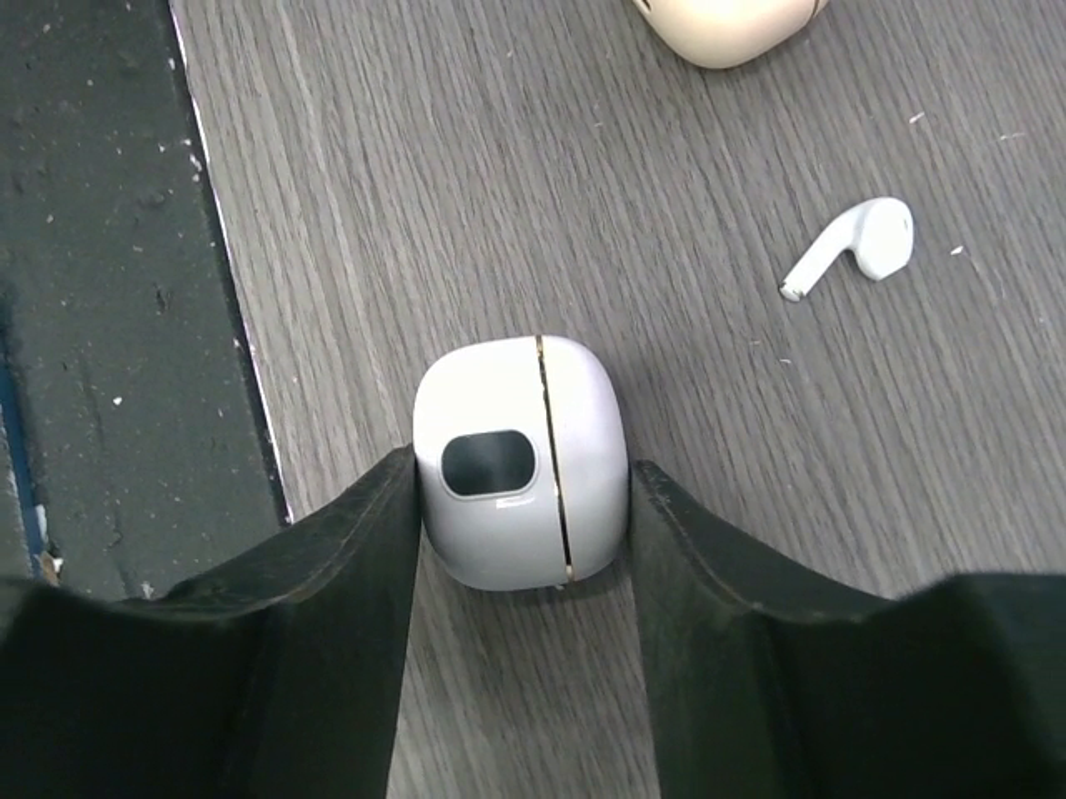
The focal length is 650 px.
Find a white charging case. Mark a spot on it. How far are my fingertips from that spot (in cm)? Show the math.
Where the fingertips would meet: pixel (523, 477), depth ≈ 14.9 cm
White charging case: pixel (520, 440), depth ≈ 13.0 cm
Ahead = object depth - fingertip depth = 13.0 - 14.9 = -1.9 cm
Right of the fingertips ≈ 0.0 cm
Down from the fingertips ≈ -1.0 cm
Distance = √(ahead² + right² + down²) = √((-1.9)² + 0.0² + (-1.0)²) = 2.1 cm
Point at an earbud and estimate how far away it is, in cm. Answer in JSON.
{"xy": [875, 228], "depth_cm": 14.3}
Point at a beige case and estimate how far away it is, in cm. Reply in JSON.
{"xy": [717, 34], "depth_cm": 14.4}
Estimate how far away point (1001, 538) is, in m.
0.146
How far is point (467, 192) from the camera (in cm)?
16.1
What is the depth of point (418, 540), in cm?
13.7
